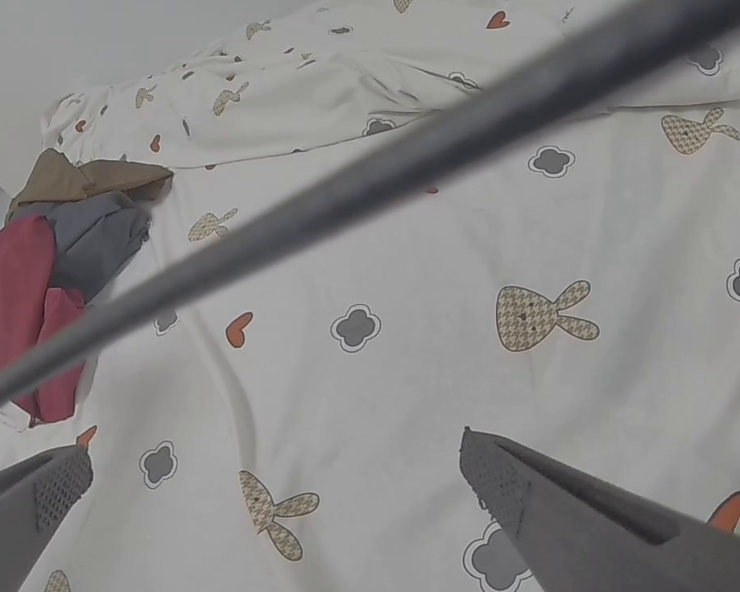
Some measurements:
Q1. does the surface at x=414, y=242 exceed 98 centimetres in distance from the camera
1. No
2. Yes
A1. 1

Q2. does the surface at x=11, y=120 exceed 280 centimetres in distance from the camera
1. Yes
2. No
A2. 2

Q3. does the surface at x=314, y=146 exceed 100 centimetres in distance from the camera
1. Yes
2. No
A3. 2

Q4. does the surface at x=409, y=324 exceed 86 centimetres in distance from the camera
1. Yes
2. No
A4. 2

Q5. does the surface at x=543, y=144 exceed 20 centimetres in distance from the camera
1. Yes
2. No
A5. 1

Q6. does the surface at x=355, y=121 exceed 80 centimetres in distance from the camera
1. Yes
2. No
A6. 2

